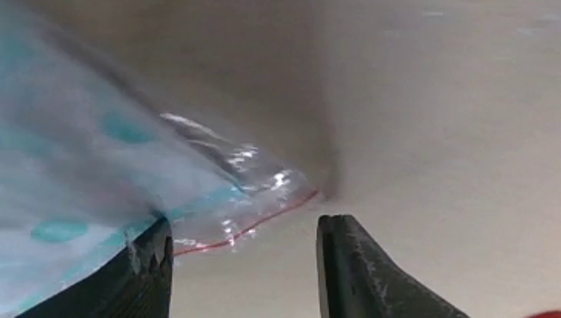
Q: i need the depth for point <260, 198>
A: 149 millimetres.
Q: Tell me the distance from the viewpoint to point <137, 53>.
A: 106 millimetres.
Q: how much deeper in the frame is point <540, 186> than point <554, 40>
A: 48 millimetres.
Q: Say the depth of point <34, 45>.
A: 100 millimetres.
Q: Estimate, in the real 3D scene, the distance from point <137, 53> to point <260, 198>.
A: 53 millimetres.
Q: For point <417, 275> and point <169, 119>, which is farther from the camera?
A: Point <417, 275>.
